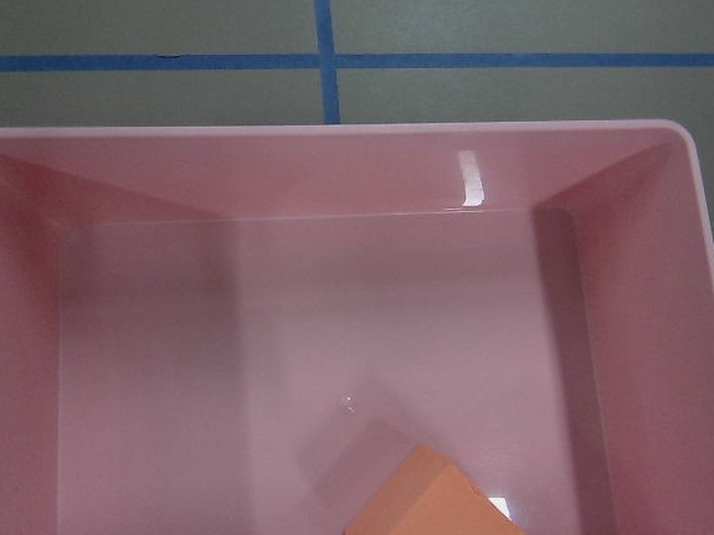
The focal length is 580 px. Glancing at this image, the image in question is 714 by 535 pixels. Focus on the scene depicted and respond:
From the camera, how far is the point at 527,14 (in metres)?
0.392

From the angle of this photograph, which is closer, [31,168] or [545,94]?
[31,168]

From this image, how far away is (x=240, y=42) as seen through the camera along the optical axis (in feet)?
1.194

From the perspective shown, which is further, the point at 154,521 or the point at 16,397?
the point at 154,521

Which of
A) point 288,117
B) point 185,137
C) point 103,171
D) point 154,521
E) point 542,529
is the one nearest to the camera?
point 185,137

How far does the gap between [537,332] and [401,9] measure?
22.6 cm

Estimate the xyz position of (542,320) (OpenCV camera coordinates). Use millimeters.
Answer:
(112, 32, 346)

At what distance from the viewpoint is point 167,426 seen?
0.310 metres

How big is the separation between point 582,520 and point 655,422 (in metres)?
0.076

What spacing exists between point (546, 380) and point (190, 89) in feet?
0.906

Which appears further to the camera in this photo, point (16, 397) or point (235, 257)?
point (235, 257)

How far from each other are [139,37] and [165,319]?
17.4cm

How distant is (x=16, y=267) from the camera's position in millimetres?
277

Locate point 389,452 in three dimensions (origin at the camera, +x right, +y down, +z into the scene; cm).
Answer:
(1.8, 10.4, 31.9)

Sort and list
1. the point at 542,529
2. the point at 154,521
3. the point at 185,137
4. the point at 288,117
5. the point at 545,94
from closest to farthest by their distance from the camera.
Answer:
the point at 185,137 < the point at 154,521 < the point at 542,529 < the point at 288,117 < the point at 545,94

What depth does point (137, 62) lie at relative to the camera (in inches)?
13.93

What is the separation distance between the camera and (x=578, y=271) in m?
0.355

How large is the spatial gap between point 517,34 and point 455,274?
17.4cm

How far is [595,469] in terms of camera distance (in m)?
0.331

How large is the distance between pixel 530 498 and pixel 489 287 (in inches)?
4.86

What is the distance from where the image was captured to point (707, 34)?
1.331ft

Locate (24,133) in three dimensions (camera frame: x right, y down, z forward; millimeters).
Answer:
(-133, -54, 234)

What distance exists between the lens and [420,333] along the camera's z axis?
33.6 centimetres
